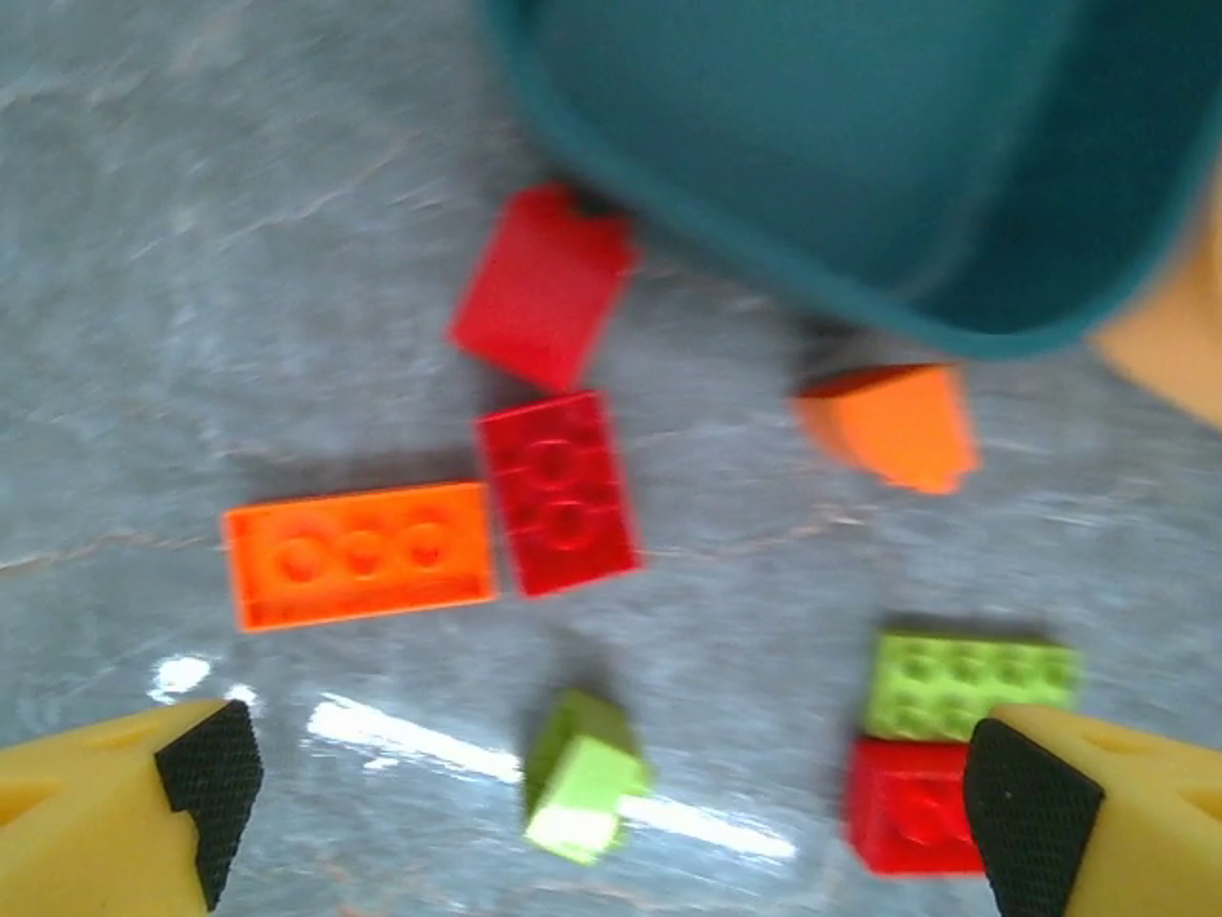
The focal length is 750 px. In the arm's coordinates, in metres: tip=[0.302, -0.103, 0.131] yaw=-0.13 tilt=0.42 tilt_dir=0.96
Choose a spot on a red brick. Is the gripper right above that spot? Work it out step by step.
Red brick: pixel (556, 491)
Going straight down, the gripper lands at: (537, 566)
Offset right in the picture ≈ 0.005 m
Offset up in the picture ≈ 0.019 m
Picture right, in the arm's axes = (cos(yaw), sin(yaw)) = (cos(-0.13), sin(-0.13)) = (0.992, -0.130)
Picture up, in the arm's axes = (-sin(yaw), cos(yaw)) = (0.130, 0.992)
Move = offset right · picture right + offset up · picture up = 0.005 · (0.992, -0.130) + 0.019 · (0.130, 0.992) = (0.007, 0.018) m
Target = tip + move = (0.302, -0.103) + (0.007, 0.018) = (0.309, -0.085) m
Distance to move = √(0.007² + 0.018²) = 0.019 m
Lined up (within 0.02 m)? 0.019 < 0.02, so yes
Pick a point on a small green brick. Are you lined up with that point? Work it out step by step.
Small green brick: pixel (583, 778)
Going straight down, the gripper lands at: (537, 566)
Offset right in the picture ≈ 0.009 m
Offset up in the picture ≈ -0.052 m
Picture right, in the arm's axes = (cos(yaw), sin(yaw)) = (cos(-0.13), sin(-0.13)) = (0.992, -0.130)
Picture up, in the arm's axes = (-sin(yaw), cos(yaw)) = (0.130, 0.992)
Move = offset right · picture right + offset up · picture up = 0.009 · (0.992, -0.130) + (-0.052) · (0.130, 0.992) = (0.002, -0.053) m
Target = tip + move = (0.302, -0.103) + (0.002, -0.053) = (0.304, -0.156) m
Distance to move = √(0.002² + (-0.053)²) = 0.053 m
Lined up (within 0.02 m)? 0.053 ≥ 0.02, so no
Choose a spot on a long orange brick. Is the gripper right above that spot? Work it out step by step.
Long orange brick: pixel (358, 553)
Going straight down, the gripper lands at: (537, 566)
Offset right in the picture ≈ -0.046 m
Offset up in the picture ≈ 0.003 m
Picture right, in the arm's axes = (cos(yaw), sin(yaw)) = (cos(-0.13), sin(-0.13)) = (0.992, -0.130)
Picture up, in the arm's axes = (-sin(yaw), cos(yaw)) = (0.130, 0.992)
Move = offset right · picture right + offset up · picture up = -0.046 · (0.992, -0.130) + 0.003 · (0.130, 0.992) = (-0.045, 0.009) m
Target = tip + move = (0.302, -0.103) + (-0.045, 0.009) = (0.257, -0.094) m
Distance to move = √((-0.045)² + 0.009²) = 0.046 m
Lined up (within 0.02 m)? 0.046 ≥ 0.02, so no
